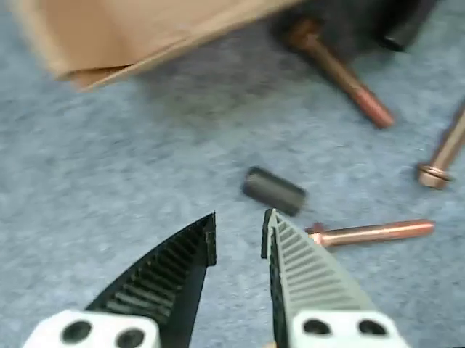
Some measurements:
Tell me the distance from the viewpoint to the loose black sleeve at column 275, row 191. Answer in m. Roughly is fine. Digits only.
0.17
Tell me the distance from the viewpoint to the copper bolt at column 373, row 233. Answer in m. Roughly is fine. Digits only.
0.19
